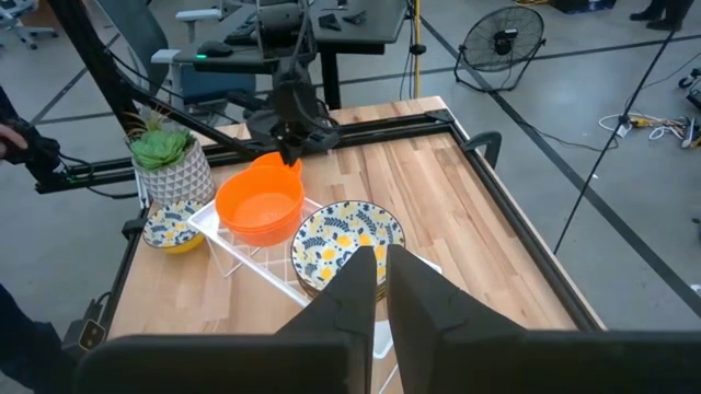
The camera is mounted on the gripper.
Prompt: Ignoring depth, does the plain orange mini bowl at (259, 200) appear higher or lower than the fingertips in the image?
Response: higher

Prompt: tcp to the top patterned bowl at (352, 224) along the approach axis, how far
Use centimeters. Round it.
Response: 30 cm

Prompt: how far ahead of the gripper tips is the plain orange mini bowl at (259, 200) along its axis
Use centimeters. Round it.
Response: 39 cm

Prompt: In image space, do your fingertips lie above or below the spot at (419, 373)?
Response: above

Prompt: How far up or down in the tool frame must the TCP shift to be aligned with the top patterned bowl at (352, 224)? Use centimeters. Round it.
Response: 12 cm down

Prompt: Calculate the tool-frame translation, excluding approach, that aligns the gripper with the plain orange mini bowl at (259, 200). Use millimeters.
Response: 141 mm left, then 131 mm down

